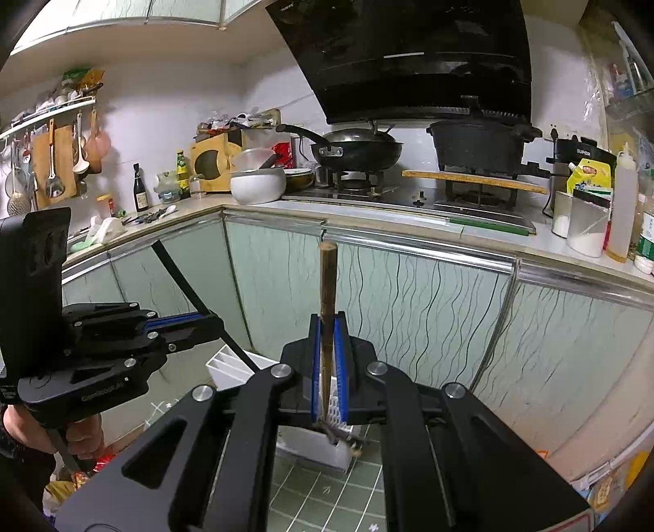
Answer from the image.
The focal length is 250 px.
Q1. How far off is the spot at (202, 369) from the brown chopstick at (327, 295), in cm? Reply in plain English.
A1. The brown chopstick at (327, 295) and the spot at (202, 369) sit about 104.5 centimetres from each other.

Q2. Depth check: which is nearer the camera, the brown chopstick at (327, 295) or the spot at (296, 422)? Reply in plain English.
A2. The nearer to the camera, of the brown chopstick at (327, 295) and the spot at (296, 422), is the spot at (296, 422).

Q3. What's the as-the-crow-flies distance from the spot at (356, 49) to the spot at (272, 156), in cm? Reply in plain English.
A3. The spot at (356, 49) and the spot at (272, 156) are 54.2 centimetres apart.

